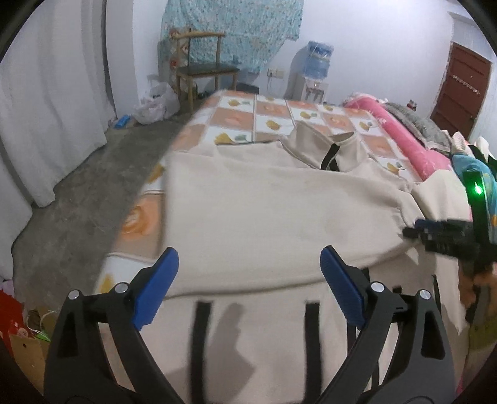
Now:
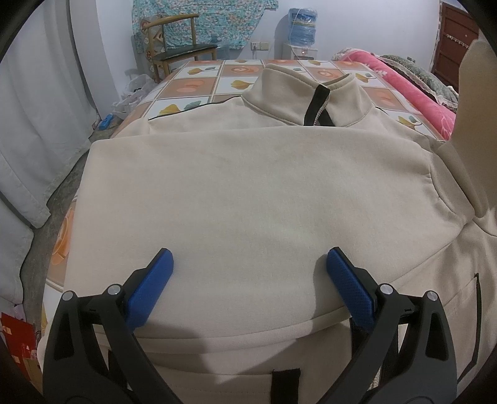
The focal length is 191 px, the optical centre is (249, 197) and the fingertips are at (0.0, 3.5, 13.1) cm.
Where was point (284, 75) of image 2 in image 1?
[312, 133]
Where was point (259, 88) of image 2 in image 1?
[294, 138]
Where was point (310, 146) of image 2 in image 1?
[325, 183]
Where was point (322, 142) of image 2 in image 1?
[333, 181]
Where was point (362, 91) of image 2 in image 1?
[361, 145]
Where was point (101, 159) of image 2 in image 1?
[186, 168]
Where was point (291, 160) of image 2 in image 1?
[314, 190]
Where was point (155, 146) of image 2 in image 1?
[230, 170]
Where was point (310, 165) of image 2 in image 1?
[324, 195]
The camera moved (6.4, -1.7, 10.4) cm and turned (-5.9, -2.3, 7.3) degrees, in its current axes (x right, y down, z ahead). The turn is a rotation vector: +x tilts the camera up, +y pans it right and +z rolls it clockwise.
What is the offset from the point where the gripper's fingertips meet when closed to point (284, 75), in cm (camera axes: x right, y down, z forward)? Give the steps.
In image 1: (312, 133)
Lens distortion: noticeable, but triangulation still works here
Corrected for the turn = (312, 133) rotated by (5.9, 2.3, -7.3) degrees = (313, 101)
Disparity in x = 313 - 284 = 29 px
Pixels from centre = 313 - 249 = 64 px
Depth = (focal length * move right - pixels from centre * move ahead) / disparity = (191 * 6.4 - 64 * 10.4) / 29 = (1222.4 - 665.6) / 29 = 556.8 / 29 = 19.2 cm
Right of the camera ~ 4.2 cm
Down from the camera ~ -14.6 cm
From the fingertips = (right, down, depth) - fingertips = (4.2, -14.6, 19.2) - (0.0, 3.5, 13.1) = (4.2, -18.1, 6.1) cm
Between the fingers? no
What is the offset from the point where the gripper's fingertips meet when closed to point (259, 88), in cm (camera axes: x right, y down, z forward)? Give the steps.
In image 1: (294, 138)
Lens distortion: noticeable, but triangulation still works here
Corrected for the turn = (294, 138) rotated by (5.9, 2.3, -7.3) degrees = (295, 109)
Disparity in x = 295 - 259 = 36 px
Pixels from centre = 295 - 249 = 46 px
Depth = (focal length * move right - pixels from centre * move ahead) / disparity = (191 * 6.4 - 46 * 10.4) / 36 = (1222.4 - 478.4) / 36 = 744 / 36 = 20.7 cm
Right of the camera ~ 1.2 cm
Down from the camera ~ -13.4 cm
From the fingertips = (right, down, depth) - fingertips = (1.2, -13.4, 20.7) - (0.0, 3.5, 13.1) = (1.2, -16.9, 7.6) cm
Between the fingers? no
